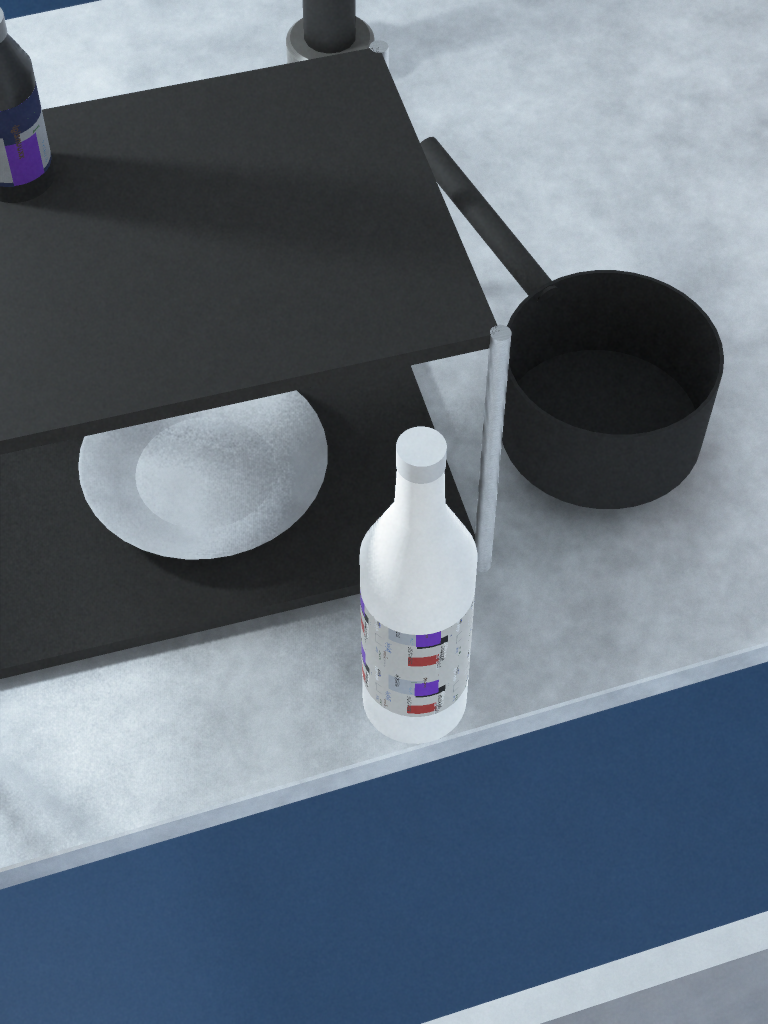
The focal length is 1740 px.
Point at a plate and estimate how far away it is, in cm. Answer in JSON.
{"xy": [207, 477], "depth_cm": 136.7}
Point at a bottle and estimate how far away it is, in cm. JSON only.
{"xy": [417, 601], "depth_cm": 109.7}
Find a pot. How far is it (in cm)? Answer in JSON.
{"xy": [596, 370], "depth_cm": 144.7}
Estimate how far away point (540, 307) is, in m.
1.393
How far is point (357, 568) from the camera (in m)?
1.322
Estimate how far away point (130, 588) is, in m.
1.312
